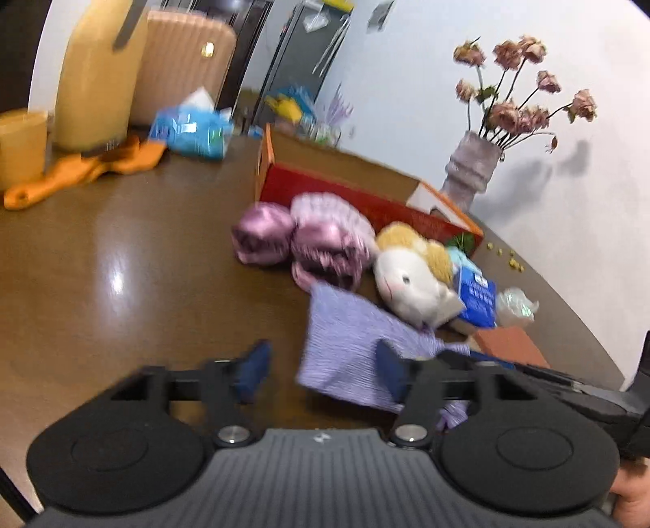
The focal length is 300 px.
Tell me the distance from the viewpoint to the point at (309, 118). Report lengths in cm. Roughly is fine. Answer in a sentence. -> The camera sees the point at (309, 118) at a depth of 229 centimetres.
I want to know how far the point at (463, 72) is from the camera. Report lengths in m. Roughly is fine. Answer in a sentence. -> From the lens, the point at (463, 72) is about 1.04 metres away.
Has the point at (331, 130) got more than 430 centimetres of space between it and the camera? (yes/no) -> no
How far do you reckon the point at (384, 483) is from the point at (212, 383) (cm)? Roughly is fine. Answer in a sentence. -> Between the point at (384, 483) and the point at (212, 383), the distance is 6 centimetres.
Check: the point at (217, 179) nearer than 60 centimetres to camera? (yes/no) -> yes
